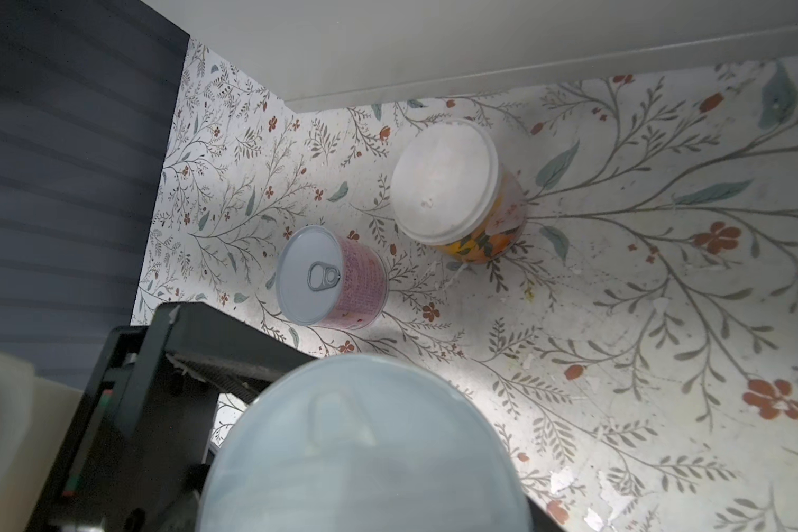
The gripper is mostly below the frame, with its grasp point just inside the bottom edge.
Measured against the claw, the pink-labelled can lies left.
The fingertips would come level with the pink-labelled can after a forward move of 18.7 cm.
